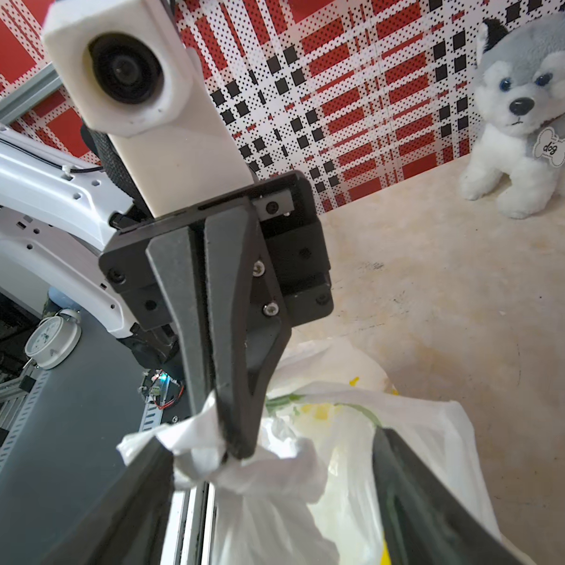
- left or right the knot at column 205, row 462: Left
